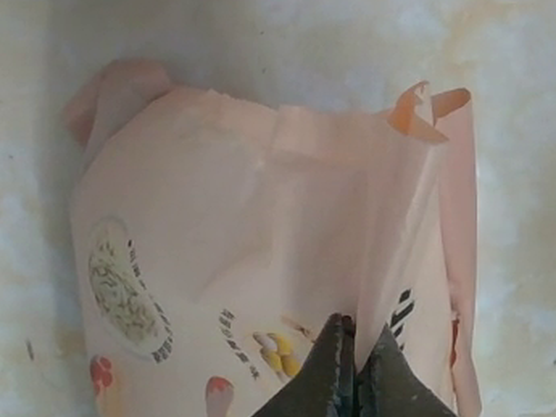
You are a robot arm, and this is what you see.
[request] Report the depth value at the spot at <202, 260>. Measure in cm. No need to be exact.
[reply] 19 centimeters
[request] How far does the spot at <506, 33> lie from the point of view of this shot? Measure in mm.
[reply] 293 millimeters
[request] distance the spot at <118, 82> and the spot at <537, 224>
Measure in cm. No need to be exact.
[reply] 19 centimeters
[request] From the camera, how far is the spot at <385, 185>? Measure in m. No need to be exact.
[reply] 0.14 meters
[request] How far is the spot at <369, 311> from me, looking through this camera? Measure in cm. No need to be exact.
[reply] 13 centimeters
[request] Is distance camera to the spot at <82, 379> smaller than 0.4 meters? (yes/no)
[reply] yes
